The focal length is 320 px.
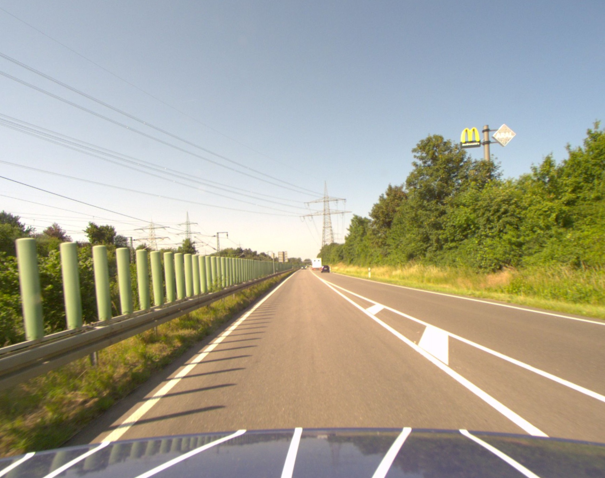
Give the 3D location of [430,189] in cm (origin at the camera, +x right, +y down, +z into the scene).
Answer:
(950, -360, 2434)

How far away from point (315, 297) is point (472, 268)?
11.1 m

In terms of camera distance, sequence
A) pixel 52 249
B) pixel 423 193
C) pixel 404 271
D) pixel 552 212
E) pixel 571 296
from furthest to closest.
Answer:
pixel 52 249 → pixel 404 271 → pixel 423 193 → pixel 552 212 → pixel 571 296

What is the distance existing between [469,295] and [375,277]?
2024 centimetres

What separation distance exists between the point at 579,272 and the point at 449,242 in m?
9.98

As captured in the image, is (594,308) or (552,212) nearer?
(594,308)

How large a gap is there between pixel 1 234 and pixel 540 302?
51.9m

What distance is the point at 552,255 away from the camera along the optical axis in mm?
14725

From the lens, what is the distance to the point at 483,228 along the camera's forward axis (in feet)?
61.9

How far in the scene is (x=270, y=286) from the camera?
76.5 ft

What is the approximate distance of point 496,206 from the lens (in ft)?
60.0

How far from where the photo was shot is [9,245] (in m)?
40.6

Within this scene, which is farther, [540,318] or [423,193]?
[423,193]

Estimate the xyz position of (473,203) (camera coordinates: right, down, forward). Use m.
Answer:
(10.14, -2.07, 19.41)

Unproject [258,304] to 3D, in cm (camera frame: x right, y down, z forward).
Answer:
(-191, 287, 1380)

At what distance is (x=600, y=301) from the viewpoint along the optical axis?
1005cm

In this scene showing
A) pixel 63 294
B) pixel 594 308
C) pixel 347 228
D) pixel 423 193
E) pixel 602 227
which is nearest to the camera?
pixel 63 294

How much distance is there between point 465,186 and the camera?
24074mm

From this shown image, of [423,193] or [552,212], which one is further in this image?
[423,193]

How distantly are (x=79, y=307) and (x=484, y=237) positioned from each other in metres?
19.8

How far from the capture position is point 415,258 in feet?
101

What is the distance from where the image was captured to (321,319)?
31.1 ft

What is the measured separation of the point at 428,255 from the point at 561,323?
17941mm
